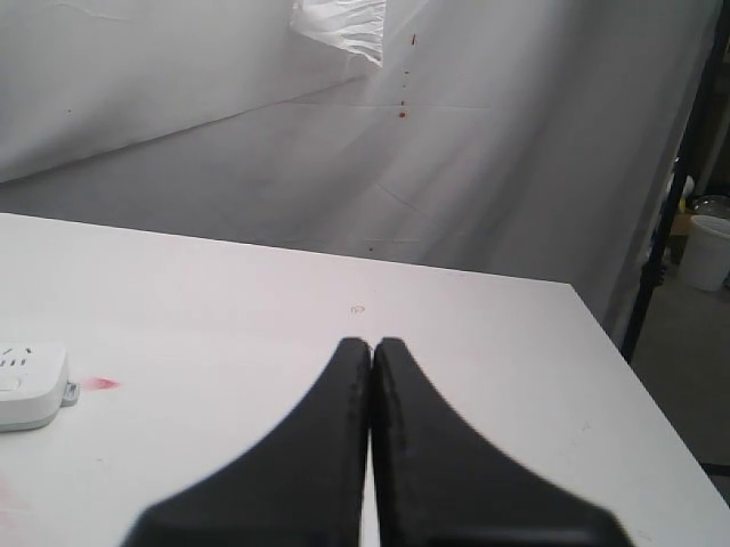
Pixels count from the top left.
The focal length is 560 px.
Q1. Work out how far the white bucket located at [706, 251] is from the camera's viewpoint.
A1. That's 250.6 centimeters.

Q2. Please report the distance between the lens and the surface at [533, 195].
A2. I'd say 104.1 centimeters.

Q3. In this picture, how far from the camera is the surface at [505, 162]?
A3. It's 101.7 centimeters away.

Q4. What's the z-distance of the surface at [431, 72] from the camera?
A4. Around 95.5 centimeters.

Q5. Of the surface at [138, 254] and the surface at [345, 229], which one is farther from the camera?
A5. I think the surface at [345, 229].

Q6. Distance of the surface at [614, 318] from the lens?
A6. Depth: 114.3 centimeters.

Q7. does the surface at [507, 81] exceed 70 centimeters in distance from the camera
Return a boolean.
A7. true

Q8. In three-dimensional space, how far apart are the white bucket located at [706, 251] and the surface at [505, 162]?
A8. It comes to 195.3 centimeters.

